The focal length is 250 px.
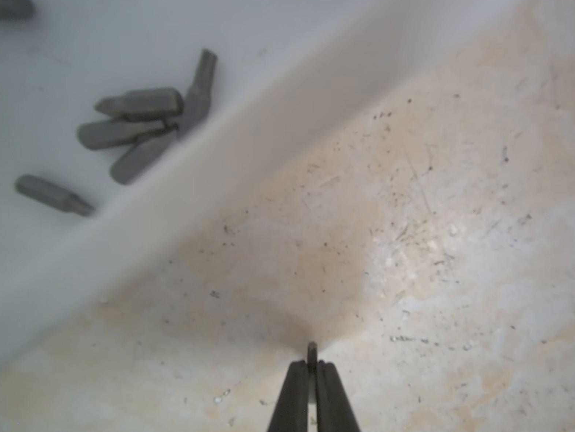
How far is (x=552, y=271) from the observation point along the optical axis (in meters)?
0.09

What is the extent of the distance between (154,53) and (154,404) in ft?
0.43

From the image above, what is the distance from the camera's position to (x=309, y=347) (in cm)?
9.9

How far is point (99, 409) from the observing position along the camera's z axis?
116 millimetres

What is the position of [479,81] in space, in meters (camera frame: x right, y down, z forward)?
(0.057, -0.038, 0.072)

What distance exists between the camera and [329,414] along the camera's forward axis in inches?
2.50

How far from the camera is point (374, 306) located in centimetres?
9.4

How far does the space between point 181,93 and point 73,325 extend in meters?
0.10

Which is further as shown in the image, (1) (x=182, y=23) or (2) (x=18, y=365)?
(2) (x=18, y=365)

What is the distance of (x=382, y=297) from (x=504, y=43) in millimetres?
84

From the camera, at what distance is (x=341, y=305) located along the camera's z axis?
0.310 ft

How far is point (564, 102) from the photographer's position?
0.235 ft

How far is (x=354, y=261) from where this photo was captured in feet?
0.29

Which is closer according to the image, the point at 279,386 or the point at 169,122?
the point at 169,122

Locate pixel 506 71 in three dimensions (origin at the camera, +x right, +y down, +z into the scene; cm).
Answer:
(6.5, -4.0, 7.1)

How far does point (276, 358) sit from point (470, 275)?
82 millimetres

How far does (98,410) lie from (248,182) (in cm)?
12.4

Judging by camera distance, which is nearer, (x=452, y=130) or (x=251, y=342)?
(x=452, y=130)

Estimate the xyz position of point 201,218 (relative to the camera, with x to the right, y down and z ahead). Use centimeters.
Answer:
(-3.0, 0.1, 8.8)

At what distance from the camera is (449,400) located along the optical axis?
10.6 cm

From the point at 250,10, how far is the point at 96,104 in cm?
5.1
